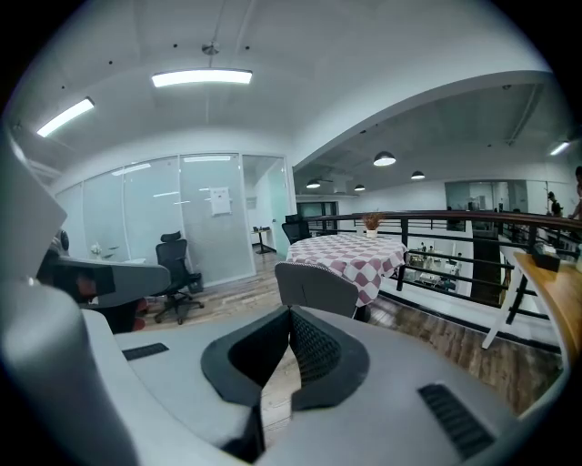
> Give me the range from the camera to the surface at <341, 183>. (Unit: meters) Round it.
5.7
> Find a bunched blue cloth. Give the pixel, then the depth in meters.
not in this picture
